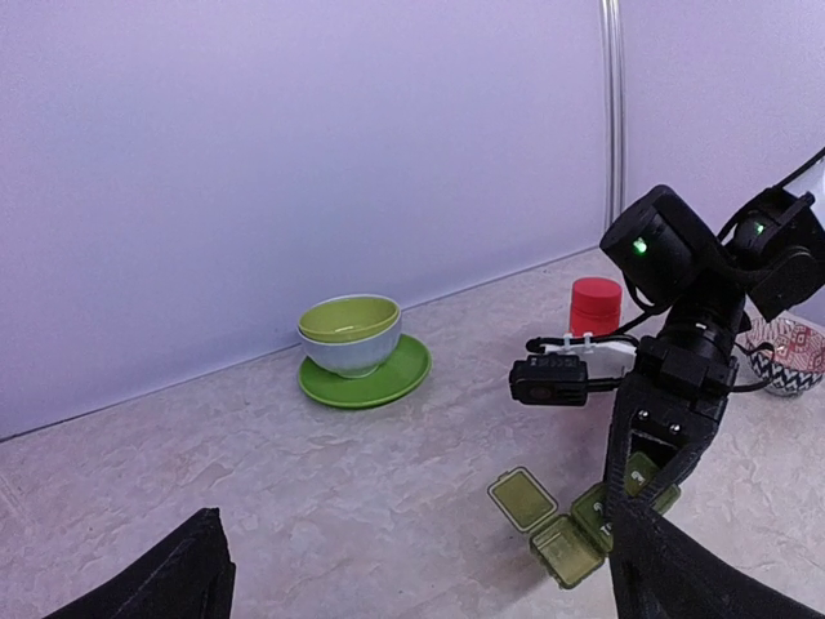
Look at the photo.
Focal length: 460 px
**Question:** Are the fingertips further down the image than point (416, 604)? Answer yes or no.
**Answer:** No.

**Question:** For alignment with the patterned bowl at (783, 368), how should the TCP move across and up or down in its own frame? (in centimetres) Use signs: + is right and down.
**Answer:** [37, 12]

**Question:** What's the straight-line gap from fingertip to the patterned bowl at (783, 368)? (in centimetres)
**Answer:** 44

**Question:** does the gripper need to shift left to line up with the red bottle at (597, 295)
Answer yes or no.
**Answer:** No.

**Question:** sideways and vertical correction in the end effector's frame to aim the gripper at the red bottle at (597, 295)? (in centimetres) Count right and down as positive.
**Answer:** [18, 8]

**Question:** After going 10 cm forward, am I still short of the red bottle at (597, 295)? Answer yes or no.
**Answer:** Yes.

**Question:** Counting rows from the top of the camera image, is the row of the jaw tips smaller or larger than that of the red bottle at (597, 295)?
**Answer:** Larger.

